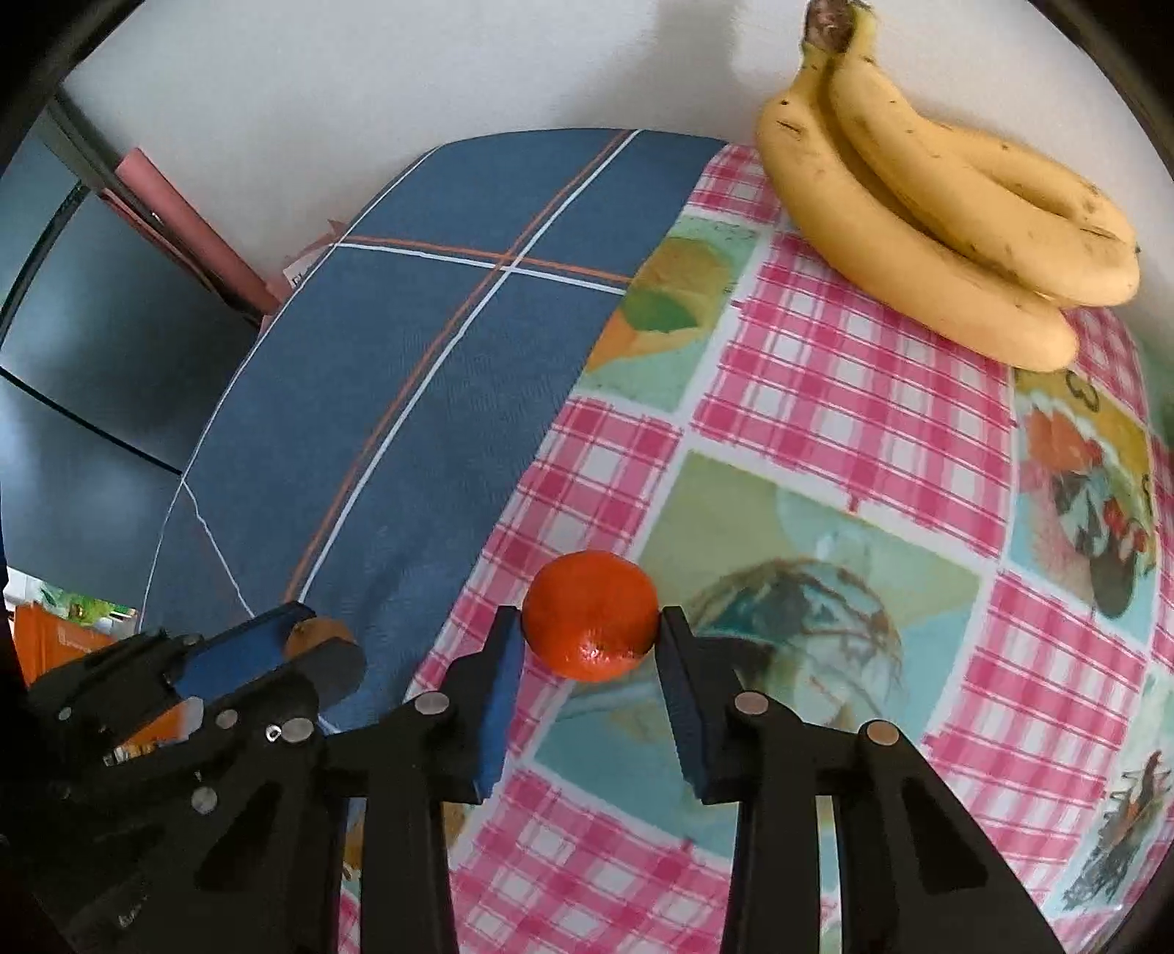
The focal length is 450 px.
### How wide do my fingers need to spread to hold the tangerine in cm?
3.6 cm

